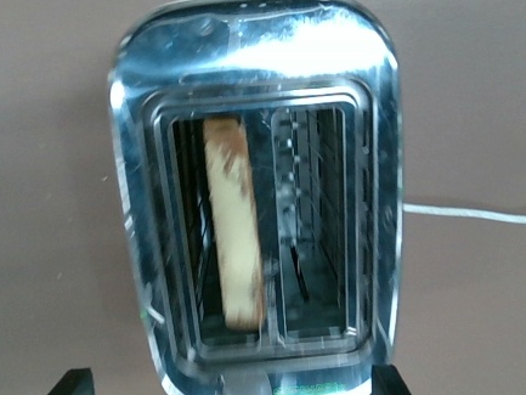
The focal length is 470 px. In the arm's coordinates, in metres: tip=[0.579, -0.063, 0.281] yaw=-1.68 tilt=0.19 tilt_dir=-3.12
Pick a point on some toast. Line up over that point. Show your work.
Toast: pixel (233, 226)
Spot straight below the gripper: (238, 256)
Gap right in the picture ≈ -0.002 m
Gap up in the picture ≈ 0.018 m
Picture right, in the arm's axes = (cos(yaw), sin(yaw)) = (cos(-1.68), sin(-1.68)) = (-0.109, -0.994)
Picture up, in the arm's axes = (-sin(yaw), cos(yaw)) = (0.994, -0.109)
Move = gap right × picture right + gap up × picture up = -0.002 × (-0.109, -0.994) + 0.018 × (0.994, -0.109) = (0.018, 0.000) m
Target = tip + move = (0.579, -0.063) + (0.018, 0.000) = (0.597, -0.063) m
Distance to move = √(0.018² + 0.000²) = 0.018 m
Already lined up (within 0.02 m)? 0.018 < 0.02, so yes
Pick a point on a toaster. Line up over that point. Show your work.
Toaster: pixel (248, 45)
Spot straight below the gripper: (238, 256)
Gap right in the picture ≈ 0.008 m
Gap up in the picture ≈ 0.112 m
Picture right, in the arm's axes = (cos(yaw), sin(yaw)) = (cos(-1.68), sin(-1.68)) = (-0.109, -0.994)
Picture up, in the arm's axes = (-sin(yaw), cos(yaw)) = (0.994, -0.109)
Move = gap right × picture right + gap up × picture up = 0.008 × (-0.109, -0.994) + 0.112 × (0.994, -0.109) = (0.110, -0.020) m
Target = tip + move = (0.579, -0.063) + (0.110, -0.020) = (0.689, -0.083) m
Distance to move = √(0.110² + (-0.020)²) = 0.112 m
Already lined up (within 0.02 m)? 0.112 ≥ 0.02, so no
